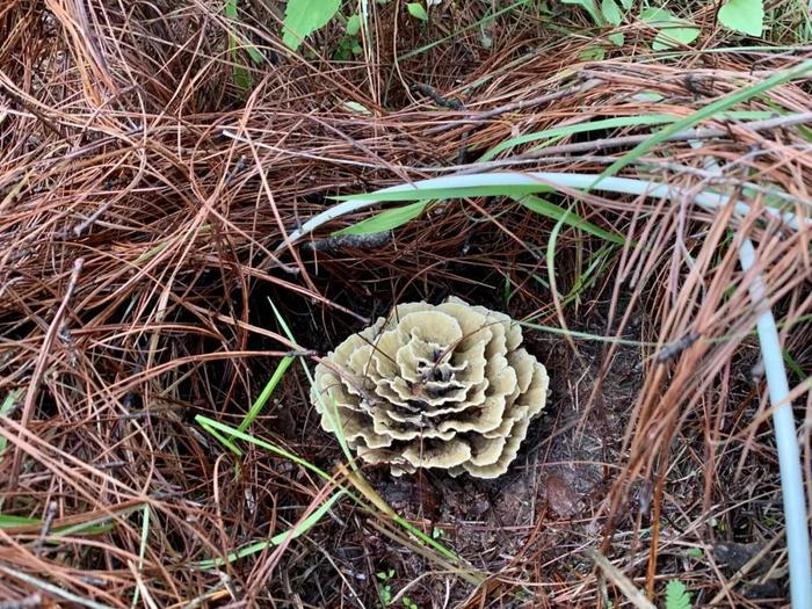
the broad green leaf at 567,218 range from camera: 47.8 cm.
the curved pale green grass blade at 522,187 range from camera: 46.3 cm.
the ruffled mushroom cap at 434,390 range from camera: 52.6 cm.
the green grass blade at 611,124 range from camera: 46.5 cm.
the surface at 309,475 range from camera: 52.2 cm.
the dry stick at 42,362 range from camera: 45.9 cm.
